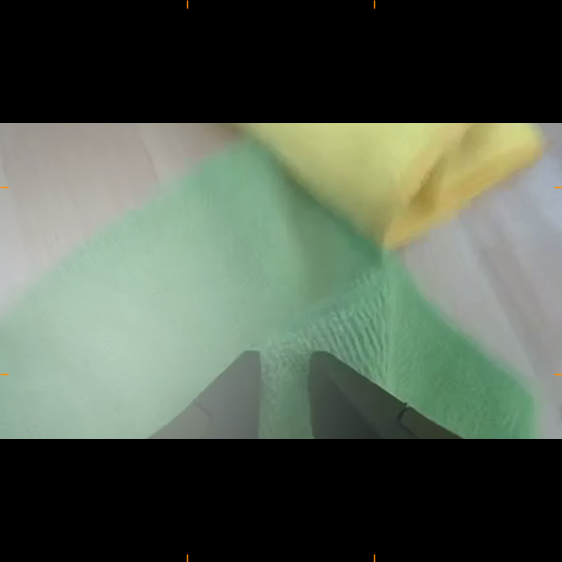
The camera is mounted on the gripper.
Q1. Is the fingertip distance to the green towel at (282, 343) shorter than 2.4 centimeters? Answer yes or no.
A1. Yes

